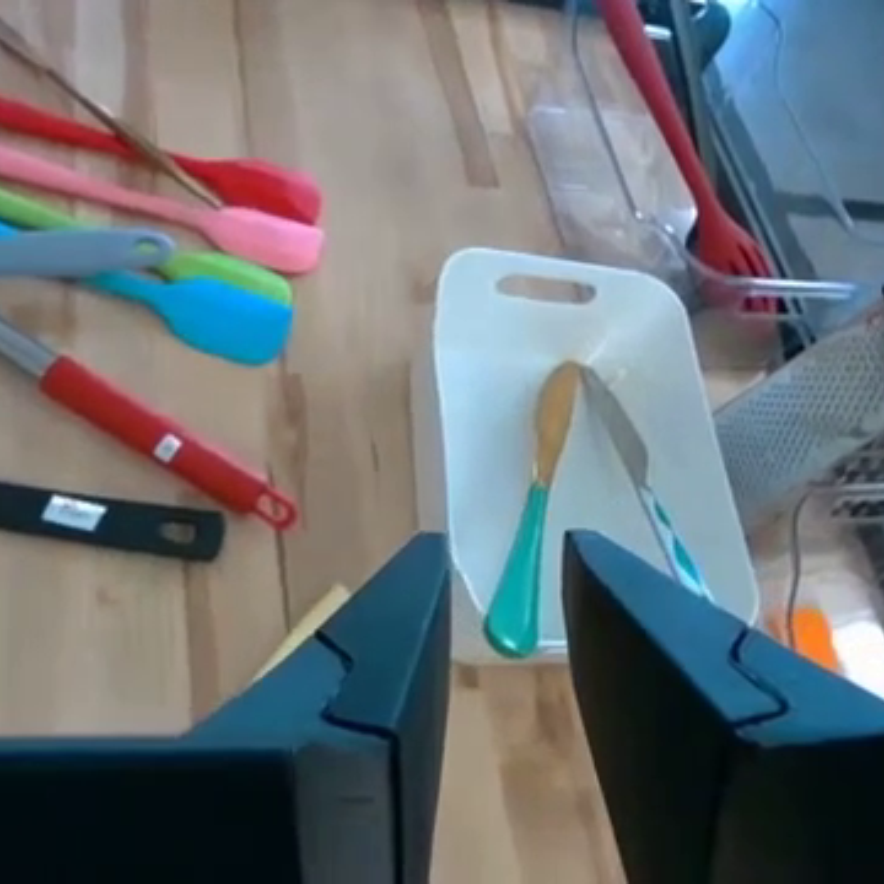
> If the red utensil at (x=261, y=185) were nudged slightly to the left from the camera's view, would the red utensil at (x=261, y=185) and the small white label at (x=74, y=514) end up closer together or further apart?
closer together
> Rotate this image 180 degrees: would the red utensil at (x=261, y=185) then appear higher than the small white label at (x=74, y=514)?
no
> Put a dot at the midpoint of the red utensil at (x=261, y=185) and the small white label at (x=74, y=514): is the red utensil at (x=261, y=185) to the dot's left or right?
right
